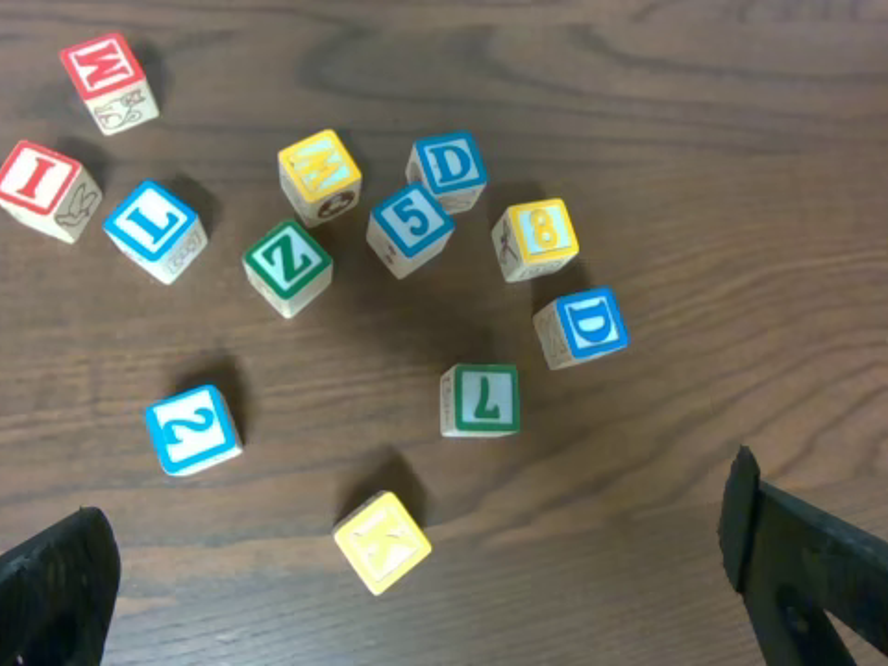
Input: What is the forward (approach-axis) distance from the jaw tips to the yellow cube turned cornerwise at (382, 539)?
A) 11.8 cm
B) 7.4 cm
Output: A
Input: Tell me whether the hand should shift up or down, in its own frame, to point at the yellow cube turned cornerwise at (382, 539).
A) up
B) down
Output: B
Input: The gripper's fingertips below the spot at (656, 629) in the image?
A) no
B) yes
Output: A
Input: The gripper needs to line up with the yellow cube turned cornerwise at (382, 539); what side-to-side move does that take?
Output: left 1.1 cm
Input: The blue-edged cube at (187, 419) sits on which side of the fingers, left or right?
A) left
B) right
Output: A
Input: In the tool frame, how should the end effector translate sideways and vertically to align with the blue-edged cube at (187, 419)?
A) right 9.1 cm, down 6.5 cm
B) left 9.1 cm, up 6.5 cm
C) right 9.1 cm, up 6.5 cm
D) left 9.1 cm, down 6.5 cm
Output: D
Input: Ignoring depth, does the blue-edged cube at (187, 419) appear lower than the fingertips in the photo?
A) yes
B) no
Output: B
